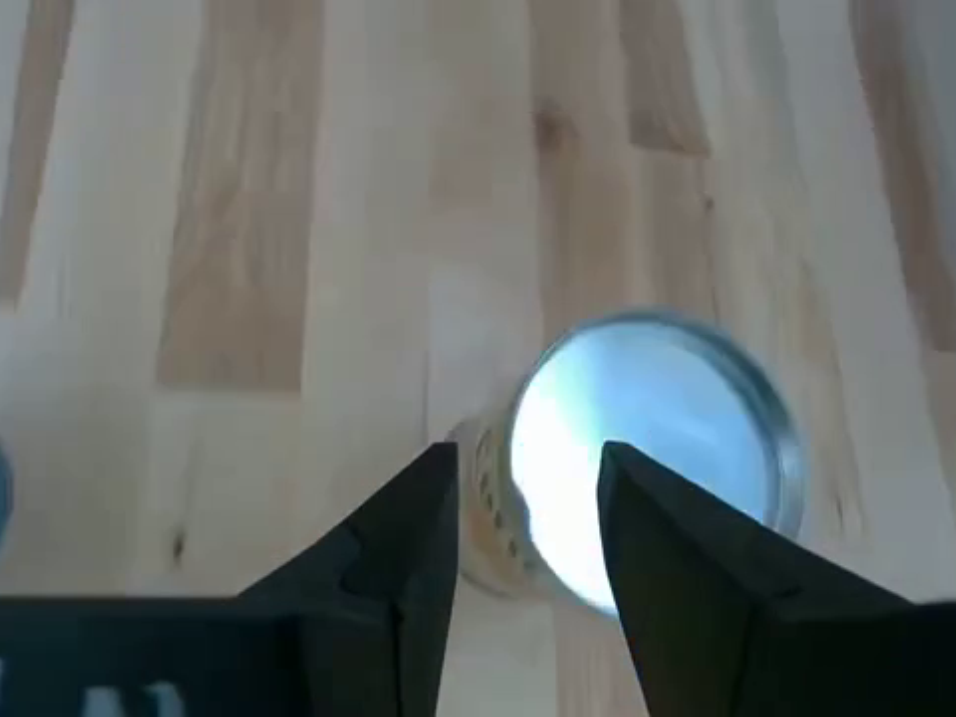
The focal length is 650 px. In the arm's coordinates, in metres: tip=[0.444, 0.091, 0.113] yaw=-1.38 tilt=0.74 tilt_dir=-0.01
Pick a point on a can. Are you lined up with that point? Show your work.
Can: pixel (644, 381)
Going straight down, the gripper lands at: (504, 489)
Offset right in the image ~ 0.031 m
Offset up in the image ~ 0.024 m
Image right, in the arm's axes = (cos(yaw), sin(yaw)) = (cos(-1.38), sin(-1.38)) = (0.190, -0.982)
Image up, in the arm's axes = (-sin(yaw), cos(yaw)) = (0.982, 0.190)
Move = offset right * image right + offset up * image up = 0.031 * (0.190, -0.982) + 0.024 * (0.982, 0.190) = (0.029, -0.026) m
Target = tip + move = (0.444, 0.091) + (0.029, -0.026) = (0.473, 0.065) m
Length of the move = sqrt(0.029**2 + (-0.026)**2) = 0.039 m
Lined up (within 0.02 m)? 0.039 >= 0.02, so no
